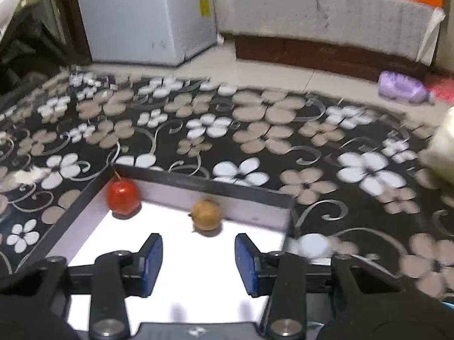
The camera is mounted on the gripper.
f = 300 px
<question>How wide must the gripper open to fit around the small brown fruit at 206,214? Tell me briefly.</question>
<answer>Looks like 2.6 centimeters.</answer>
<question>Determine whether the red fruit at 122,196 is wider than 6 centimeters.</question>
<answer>No</answer>
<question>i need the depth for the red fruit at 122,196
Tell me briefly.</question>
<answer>I'd say 27.1 centimeters.</answer>
